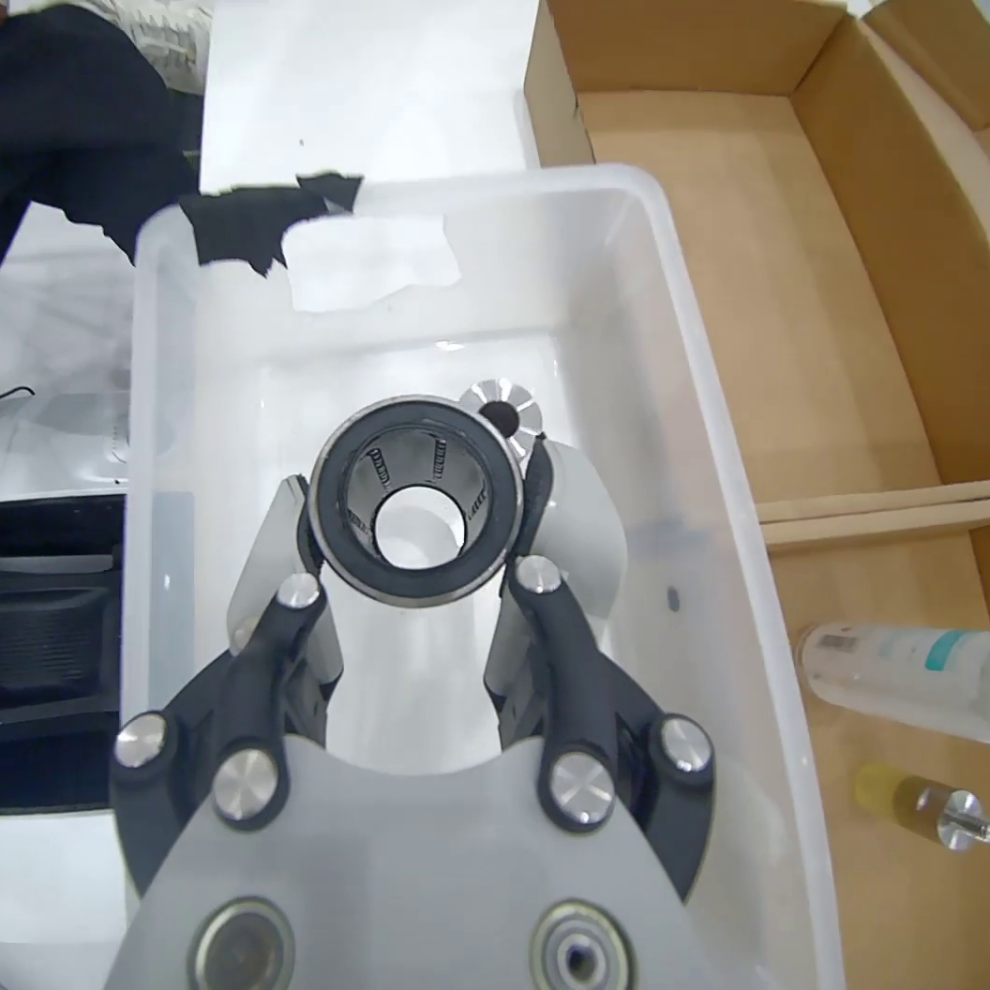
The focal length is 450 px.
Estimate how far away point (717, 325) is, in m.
0.26
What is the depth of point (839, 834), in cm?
19.0
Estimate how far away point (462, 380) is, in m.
0.25
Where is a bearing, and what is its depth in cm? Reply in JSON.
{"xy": [351, 563], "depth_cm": 10.2}
